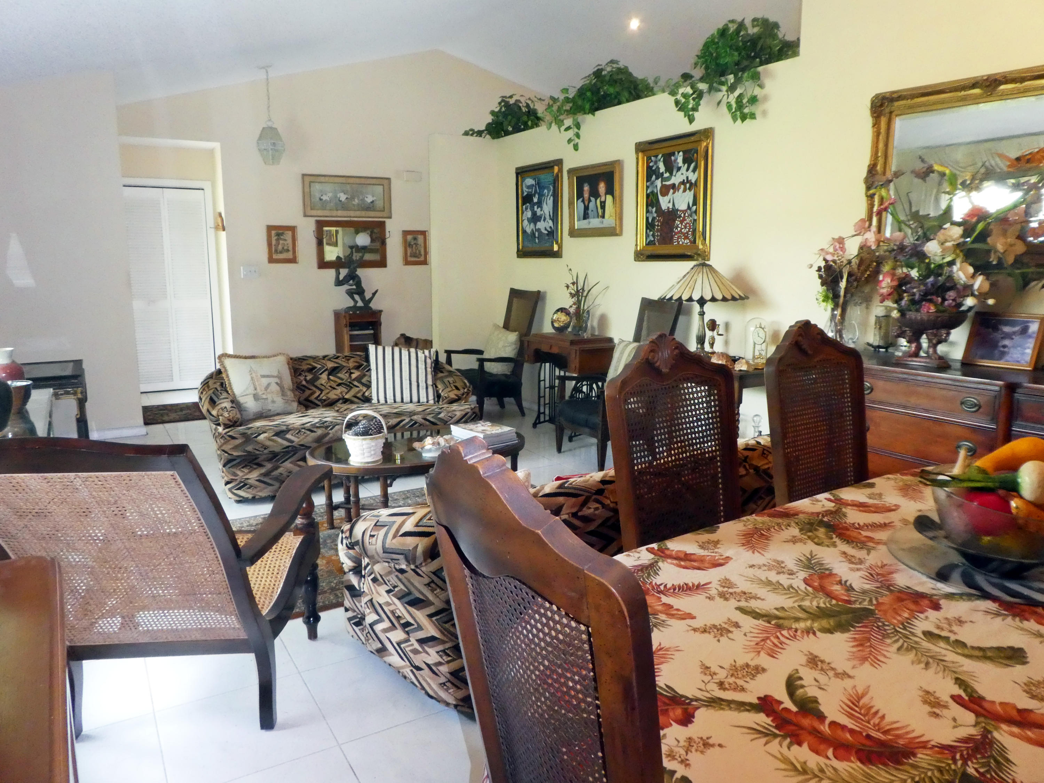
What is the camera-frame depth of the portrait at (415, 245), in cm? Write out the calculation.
Opposite edges: (415, 230), (415, 265)
Real size across the view ≈ 38.7 cm
Size in pixels = 265 − 230 = 35 px
Focal length ≈ 720 px
Distance from the camera = focal length × real size / size in pixels = 720 × 38.7 / 35 = 796.1 cm
